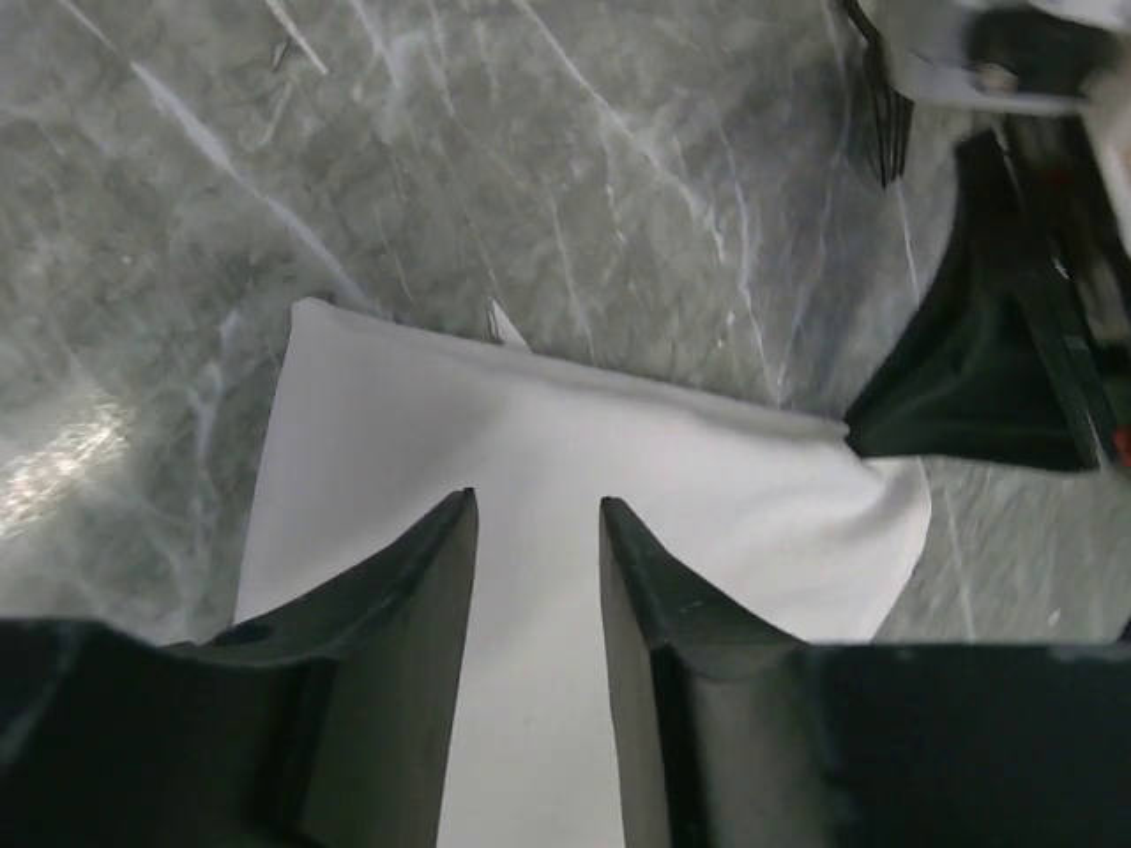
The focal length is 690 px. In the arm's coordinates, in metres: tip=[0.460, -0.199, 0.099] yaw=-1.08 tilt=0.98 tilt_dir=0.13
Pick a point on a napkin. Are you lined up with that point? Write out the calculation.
Napkin: pixel (584, 444)
Going straight down, the gripper lands at: (428, 483)
Error right in the image: about 0.055 m
Error up in the image: about 0.012 m
Image right, in the arm's axes = (cos(yaw), sin(yaw)) = (cos(-1.08), sin(-1.08)) = (0.471, -0.882)
Image up, in the arm's axes = (-sin(yaw), cos(yaw)) = (0.882, 0.471)
Move = error right * image right + error up * image up = 0.055 * (0.471, -0.882) + 0.012 * (0.882, 0.471) = (0.036, -0.043) m
New position = tip + move = (0.460, -0.199) + (0.036, -0.043) = (0.496, -0.242) m
Distance to move = sqrt(0.036^2 + (-0.043)^2) = 0.056 m
Lined up (within 0.02 m)? 0.056 >= 0.02, so no
